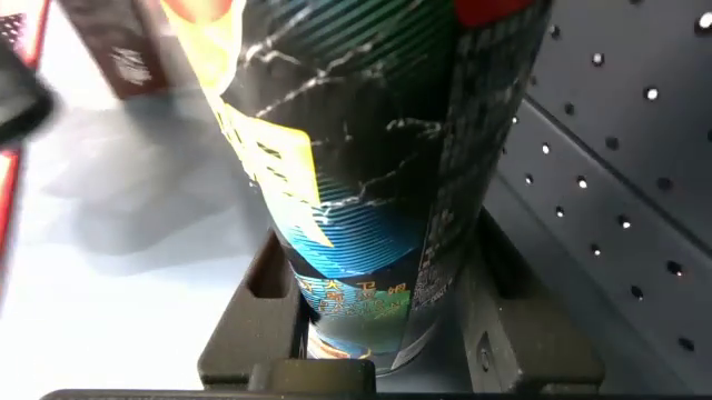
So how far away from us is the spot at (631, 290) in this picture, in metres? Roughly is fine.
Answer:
0.16 metres
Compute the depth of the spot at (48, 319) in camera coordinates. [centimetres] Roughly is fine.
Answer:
18 centimetres
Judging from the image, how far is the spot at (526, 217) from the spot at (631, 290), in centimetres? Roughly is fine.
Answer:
7 centimetres
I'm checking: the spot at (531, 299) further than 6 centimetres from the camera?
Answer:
yes
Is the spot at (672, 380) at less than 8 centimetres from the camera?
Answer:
no
